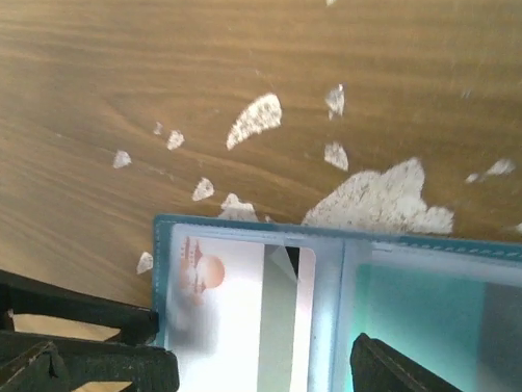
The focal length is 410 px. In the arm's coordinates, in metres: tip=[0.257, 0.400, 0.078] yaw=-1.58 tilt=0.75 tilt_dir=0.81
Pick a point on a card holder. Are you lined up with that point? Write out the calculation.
Card holder: pixel (451, 302)
Going straight down, the gripper lands at: (295, 324)
Offset right in the image ≈ 0.047 m
Offset up in the image ≈ 0.011 m
Image right, in the arm's axes = (cos(yaw), sin(yaw)) = (cos(-1.58), sin(-1.58)) = (-0.009, -1.000)
Image up, in the arm's axes = (-sin(yaw), cos(yaw)) = (1.000, -0.009)
Move = offset right × image right + offset up × image up = 0.047 × (-0.009, -1.000) + 0.011 × (1.000, -0.009) = (0.011, -0.047) m
New position = tip + move = (0.257, 0.400) + (0.011, -0.047) = (0.268, 0.353) m
Distance to move = √(0.011² + (-0.047)²) = 0.048 m
Lined up (within 0.02 m)? 0.048 ≥ 0.02, so no
